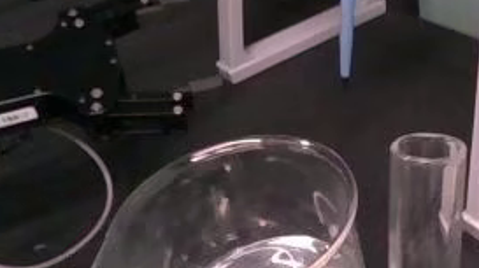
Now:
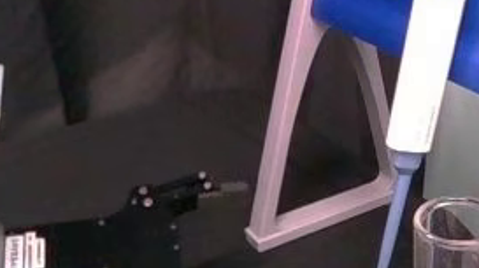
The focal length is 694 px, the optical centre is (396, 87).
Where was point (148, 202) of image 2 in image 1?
[79, 23]
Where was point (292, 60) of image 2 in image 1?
out of view
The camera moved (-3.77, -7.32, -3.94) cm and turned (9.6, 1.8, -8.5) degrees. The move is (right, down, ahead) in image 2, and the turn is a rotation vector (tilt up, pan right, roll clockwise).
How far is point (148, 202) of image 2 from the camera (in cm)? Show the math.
In image 1: (79, 23)
Lens distortion: small
Corrected for the turn = (79, 23) rotated by (-9.6, -1.8, 8.5) degrees = (59, 91)
Parallax in y = 91 − 202 = -111 px
Pixels from centre = 91 − 87 = 4 px
Depth = (focal length × move down − pixels from centre × move ahead) ÷ parallax = (694 × (-7.32) − 4 × (-3.94)) ÷ (-111) = (-5080.08 − (-15.76)) ÷ (-111) = -5064.32 ÷ (-111) = 45.6 cm
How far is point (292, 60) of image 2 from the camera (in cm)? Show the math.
In image 1: out of view, so can't triangulate
Depth ≈ 55.7 cm
